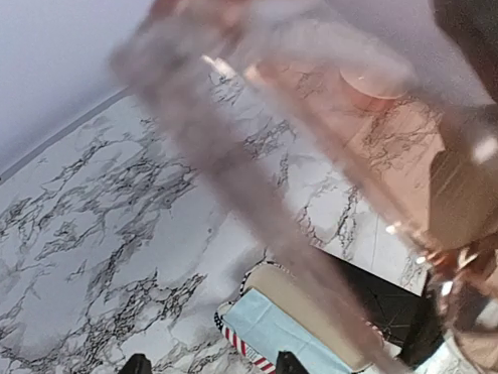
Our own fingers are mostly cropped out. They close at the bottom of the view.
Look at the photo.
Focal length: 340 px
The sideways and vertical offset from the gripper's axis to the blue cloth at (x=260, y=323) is 0.049m right and 0.167m down.
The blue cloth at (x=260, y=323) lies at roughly 0.323m from the camera.
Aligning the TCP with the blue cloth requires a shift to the right.
